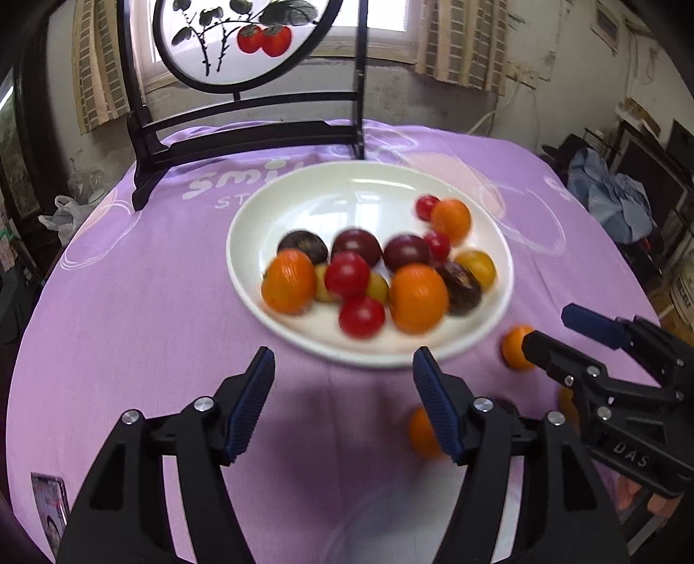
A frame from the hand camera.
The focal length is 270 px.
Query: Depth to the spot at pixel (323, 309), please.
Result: 20.0 centimeters from the camera.
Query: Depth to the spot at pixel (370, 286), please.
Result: 18.2 centimeters from the camera.
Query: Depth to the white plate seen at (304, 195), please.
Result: 28.2 centimeters from the camera.
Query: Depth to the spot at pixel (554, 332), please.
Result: 19.4 centimeters from the camera.
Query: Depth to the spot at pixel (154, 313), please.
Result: 19.4 centimeters from the camera.
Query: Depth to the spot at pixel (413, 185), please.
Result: 29.3 centimeters from the camera.
